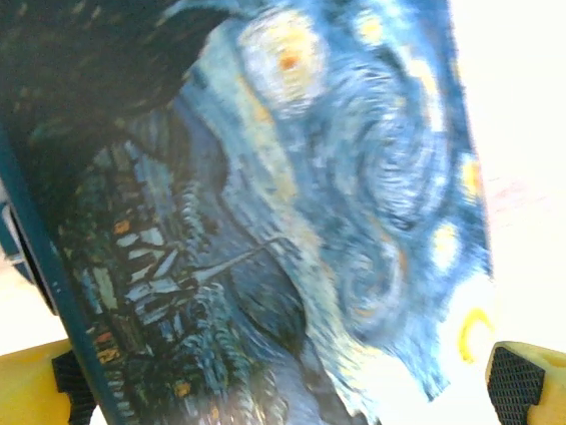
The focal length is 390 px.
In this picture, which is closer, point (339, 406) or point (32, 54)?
point (32, 54)

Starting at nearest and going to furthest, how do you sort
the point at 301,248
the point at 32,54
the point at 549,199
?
the point at 32,54
the point at 301,248
the point at 549,199

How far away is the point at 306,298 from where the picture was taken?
0.10 meters

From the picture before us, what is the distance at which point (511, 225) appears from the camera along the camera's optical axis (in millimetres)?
289

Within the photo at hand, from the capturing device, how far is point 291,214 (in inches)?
3.77

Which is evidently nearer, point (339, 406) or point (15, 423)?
point (15, 423)

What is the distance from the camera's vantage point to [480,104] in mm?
260

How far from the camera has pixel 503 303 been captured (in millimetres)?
288

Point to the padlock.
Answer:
(8, 232)

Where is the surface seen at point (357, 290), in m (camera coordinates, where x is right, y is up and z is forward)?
(0.021, -0.022, 0.110)

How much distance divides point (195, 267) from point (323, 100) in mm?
52

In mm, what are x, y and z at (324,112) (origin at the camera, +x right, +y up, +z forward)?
(10, 25, 99)

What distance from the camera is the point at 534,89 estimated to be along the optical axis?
0.980ft

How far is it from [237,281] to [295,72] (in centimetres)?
5.1

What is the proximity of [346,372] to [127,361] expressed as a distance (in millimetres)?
61

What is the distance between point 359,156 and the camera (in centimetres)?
10.7

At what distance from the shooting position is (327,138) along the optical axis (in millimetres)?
101

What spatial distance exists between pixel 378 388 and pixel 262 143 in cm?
8.0
